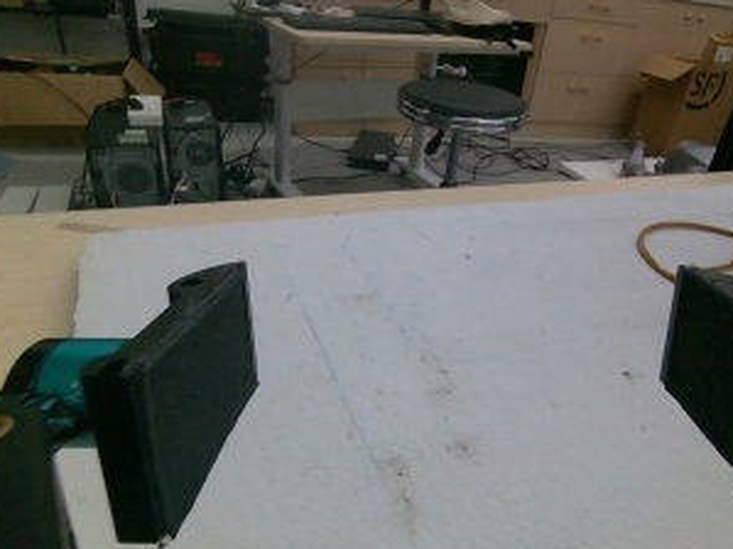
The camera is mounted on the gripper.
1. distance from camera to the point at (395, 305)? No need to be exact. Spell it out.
thirty-six centimetres
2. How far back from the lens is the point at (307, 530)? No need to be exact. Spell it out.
twenty-two centimetres
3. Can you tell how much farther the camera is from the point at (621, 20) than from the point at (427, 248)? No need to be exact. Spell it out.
two hundred thirty-seven centimetres
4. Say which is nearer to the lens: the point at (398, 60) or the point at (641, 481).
the point at (641, 481)
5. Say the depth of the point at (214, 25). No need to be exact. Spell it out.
two hundred fifty-three centimetres
